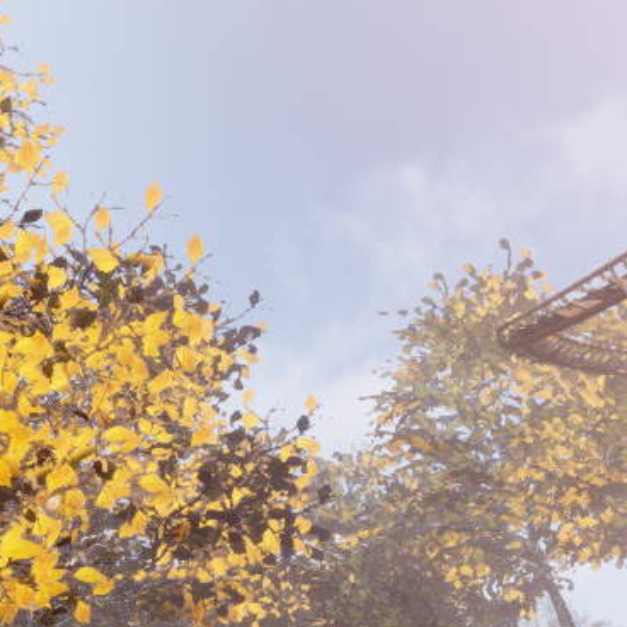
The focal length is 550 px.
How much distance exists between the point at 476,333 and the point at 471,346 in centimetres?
185

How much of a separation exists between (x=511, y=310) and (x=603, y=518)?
22000 millimetres

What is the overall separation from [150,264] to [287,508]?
18.7 meters

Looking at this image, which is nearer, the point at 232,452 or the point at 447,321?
the point at 232,452

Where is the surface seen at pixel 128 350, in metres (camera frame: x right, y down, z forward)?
(-3.61, 0.81, 10.80)

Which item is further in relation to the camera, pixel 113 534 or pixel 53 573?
pixel 113 534

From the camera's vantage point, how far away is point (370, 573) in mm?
43811

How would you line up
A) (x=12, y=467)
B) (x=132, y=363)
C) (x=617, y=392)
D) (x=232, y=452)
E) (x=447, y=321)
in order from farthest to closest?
(x=447, y=321) → (x=617, y=392) → (x=232, y=452) → (x=132, y=363) → (x=12, y=467)

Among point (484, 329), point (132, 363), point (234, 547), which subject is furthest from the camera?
point (484, 329)

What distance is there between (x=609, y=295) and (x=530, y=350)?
23.4ft

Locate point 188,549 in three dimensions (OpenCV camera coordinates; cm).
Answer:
(-565, 1084, 2374)

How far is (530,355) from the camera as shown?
2883 cm

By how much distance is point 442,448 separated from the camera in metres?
39.4

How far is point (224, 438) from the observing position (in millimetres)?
56356

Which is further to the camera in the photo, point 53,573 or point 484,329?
point 484,329

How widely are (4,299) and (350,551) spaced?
140 ft

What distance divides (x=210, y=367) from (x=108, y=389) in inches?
942

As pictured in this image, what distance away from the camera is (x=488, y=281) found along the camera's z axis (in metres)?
51.9

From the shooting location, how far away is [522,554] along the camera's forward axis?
4941 cm

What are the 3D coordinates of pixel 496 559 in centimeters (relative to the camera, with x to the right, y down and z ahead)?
(1715, 2319, 4784)

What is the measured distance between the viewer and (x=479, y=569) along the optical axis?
155ft

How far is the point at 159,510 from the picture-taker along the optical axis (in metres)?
23.6

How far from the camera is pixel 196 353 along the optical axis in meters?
31.0
